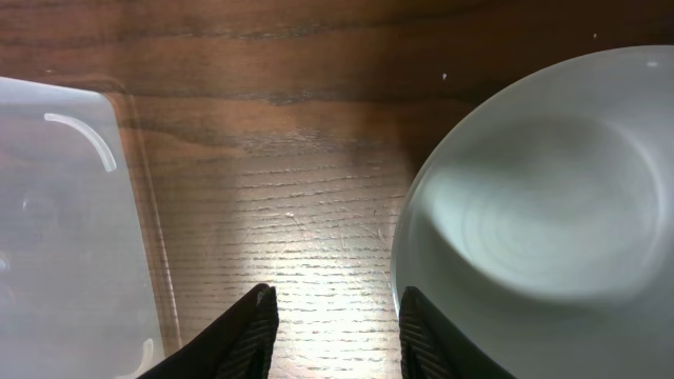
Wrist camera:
Q1. For alignment with the white bowl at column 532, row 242, what lateral step should the arm take (mm)?
A1. right 82 millimetres

Q2. With 100 millimetres more along my pointing direction, would I still be short of the white bowl?
A2. no

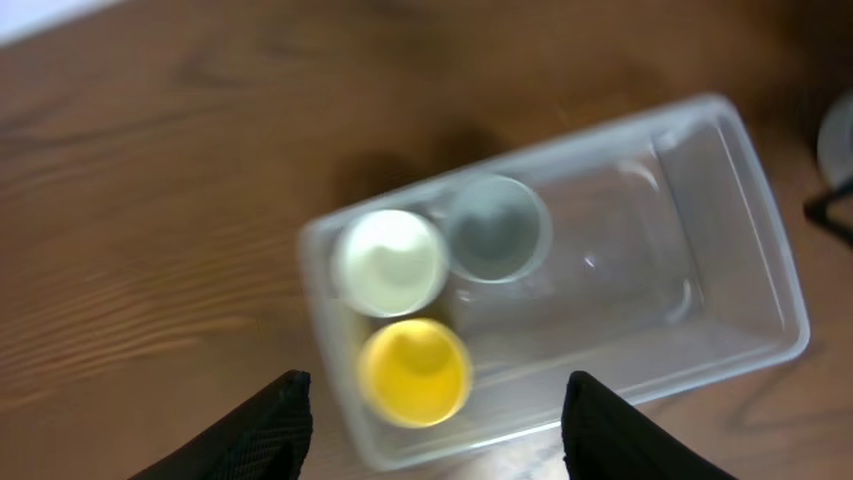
Q3. For alignment with the container at column 656, row 304, what lateral step should the arm take (mm)?
A3. right 206 millimetres

Q4. With 100 millimetres more along my pointing direction, would I still be short of the yellow cup?
A4. yes

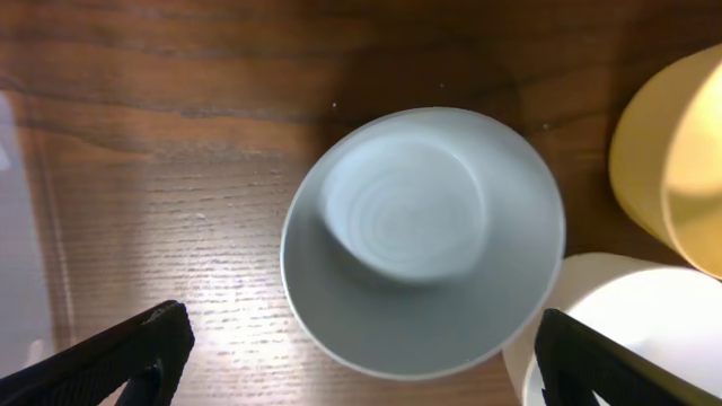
Q5. For alignment with the white bowl at column 422, row 244, what lateral step should the arm take (mm)?
A5. right 35 millimetres

Q6. With 50 millimetres more along my pointing direction, would I still be short of the white bowl at column 422, row 244?
A6. yes

